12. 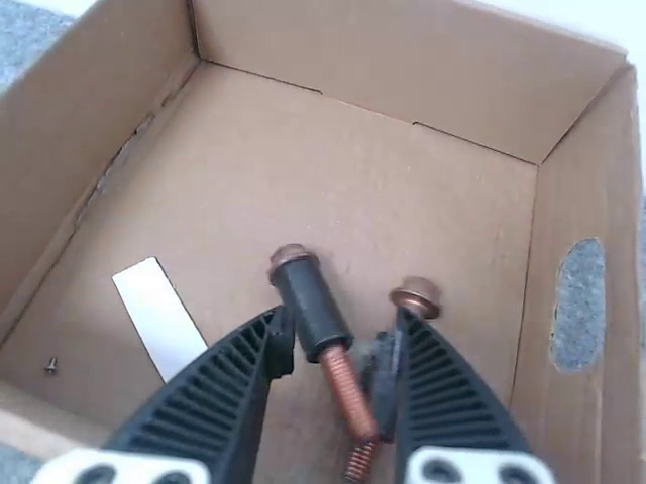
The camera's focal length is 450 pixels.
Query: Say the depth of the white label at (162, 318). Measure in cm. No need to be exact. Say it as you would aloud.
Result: seventeen centimetres
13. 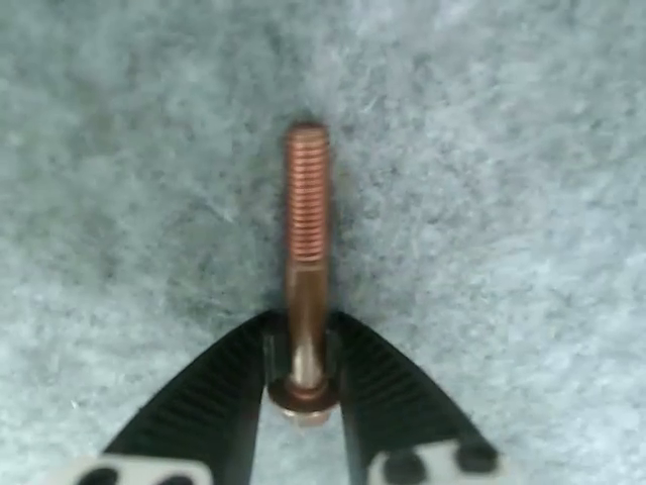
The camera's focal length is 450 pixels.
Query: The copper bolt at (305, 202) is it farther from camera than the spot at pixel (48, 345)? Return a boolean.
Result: false
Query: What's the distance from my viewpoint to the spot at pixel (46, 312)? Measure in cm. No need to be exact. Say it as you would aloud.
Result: eleven centimetres
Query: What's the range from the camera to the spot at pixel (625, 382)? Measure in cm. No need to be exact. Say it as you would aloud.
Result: fifteen centimetres
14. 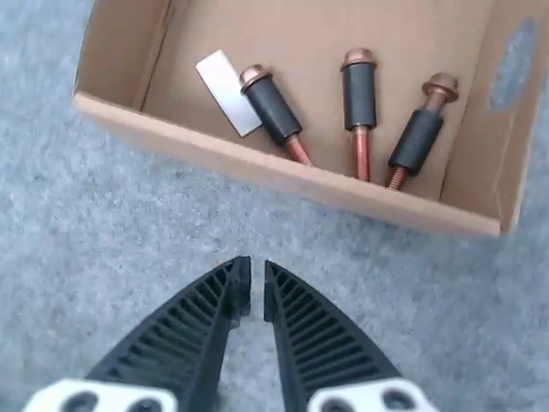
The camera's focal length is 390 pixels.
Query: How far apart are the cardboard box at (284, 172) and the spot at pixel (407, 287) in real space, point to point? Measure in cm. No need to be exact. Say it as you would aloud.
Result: eleven centimetres
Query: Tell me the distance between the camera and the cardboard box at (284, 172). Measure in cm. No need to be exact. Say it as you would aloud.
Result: sixteen centimetres
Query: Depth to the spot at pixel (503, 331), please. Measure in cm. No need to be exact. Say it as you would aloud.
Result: twenty-two centimetres
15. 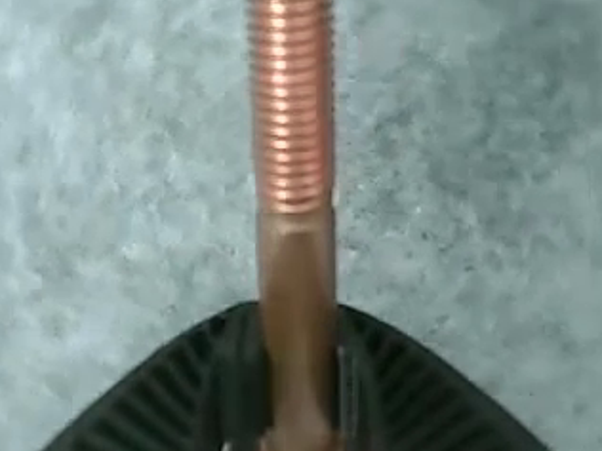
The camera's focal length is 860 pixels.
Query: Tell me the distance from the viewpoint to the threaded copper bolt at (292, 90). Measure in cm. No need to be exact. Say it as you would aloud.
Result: nine centimetres
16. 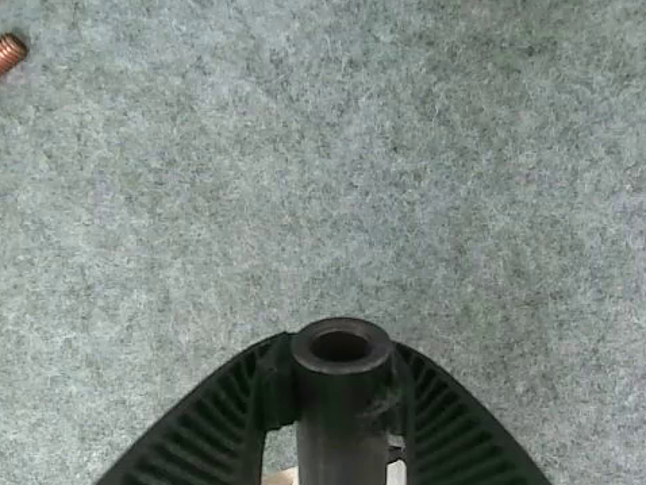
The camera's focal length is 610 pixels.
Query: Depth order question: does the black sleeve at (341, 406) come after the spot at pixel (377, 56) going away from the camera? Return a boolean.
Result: false
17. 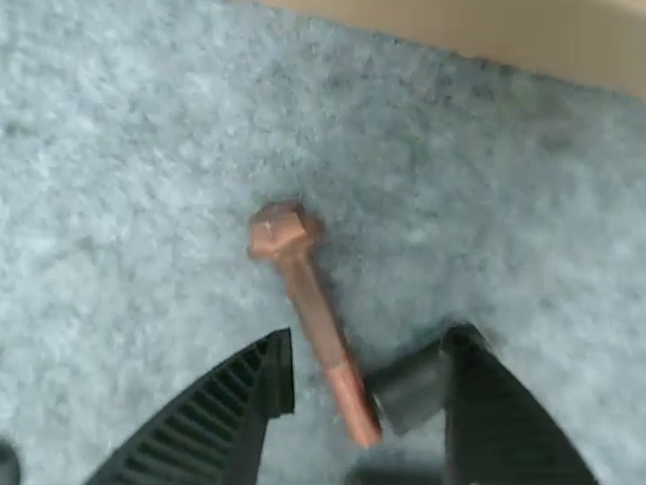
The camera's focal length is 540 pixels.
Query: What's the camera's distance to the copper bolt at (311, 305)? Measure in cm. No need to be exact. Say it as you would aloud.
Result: fourteen centimetres
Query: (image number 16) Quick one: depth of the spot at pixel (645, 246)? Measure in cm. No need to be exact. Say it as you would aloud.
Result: twenty-two centimetres
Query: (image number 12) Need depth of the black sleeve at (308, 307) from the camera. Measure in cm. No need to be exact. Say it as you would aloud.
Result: sixteen centimetres
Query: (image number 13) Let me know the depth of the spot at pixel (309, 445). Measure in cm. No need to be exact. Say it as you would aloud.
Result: fifteen centimetres
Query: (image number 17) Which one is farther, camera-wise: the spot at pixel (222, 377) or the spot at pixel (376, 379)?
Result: the spot at pixel (376, 379)
